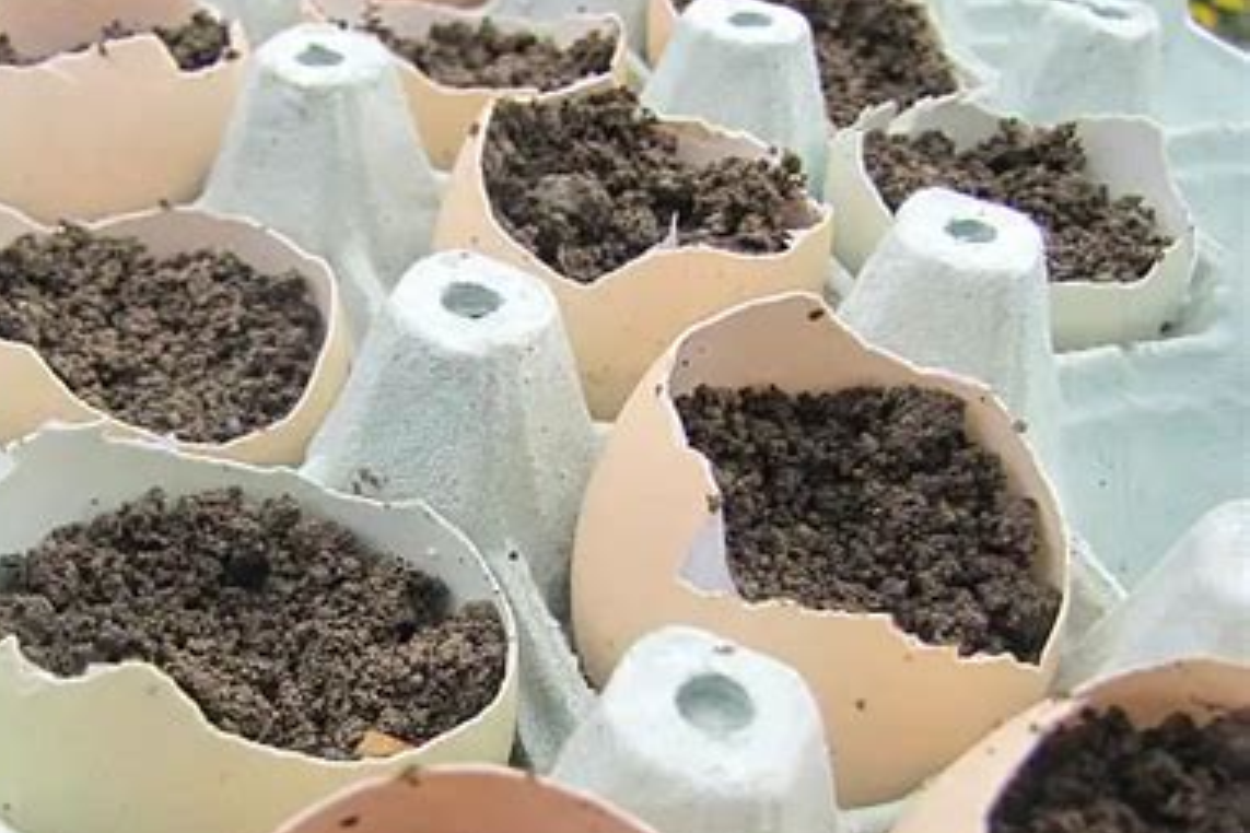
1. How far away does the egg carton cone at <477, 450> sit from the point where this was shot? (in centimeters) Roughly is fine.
25 centimeters.
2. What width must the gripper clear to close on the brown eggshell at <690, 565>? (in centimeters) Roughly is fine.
4 centimeters.
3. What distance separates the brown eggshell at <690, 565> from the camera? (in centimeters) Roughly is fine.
23 centimeters.
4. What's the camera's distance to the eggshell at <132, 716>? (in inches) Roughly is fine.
8 inches.
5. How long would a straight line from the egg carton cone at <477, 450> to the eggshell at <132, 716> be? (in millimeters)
48 millimeters.
